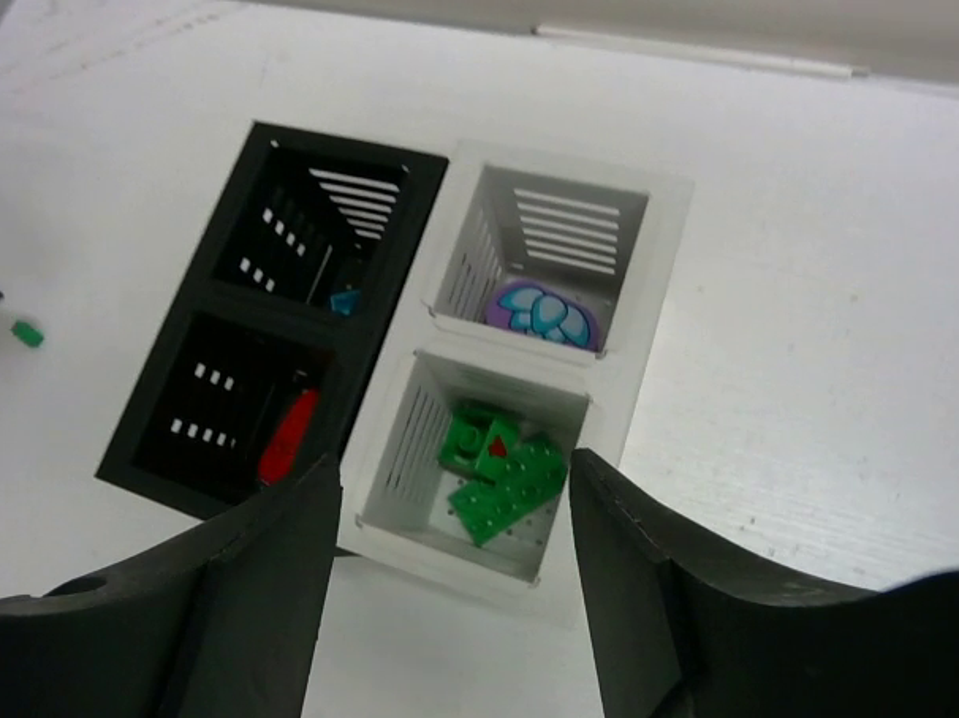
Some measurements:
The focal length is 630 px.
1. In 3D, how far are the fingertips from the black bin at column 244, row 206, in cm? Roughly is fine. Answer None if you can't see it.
21 centimeters
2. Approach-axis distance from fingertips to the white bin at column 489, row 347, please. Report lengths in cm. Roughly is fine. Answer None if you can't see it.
10 centimeters
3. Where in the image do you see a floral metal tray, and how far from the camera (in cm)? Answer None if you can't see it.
None
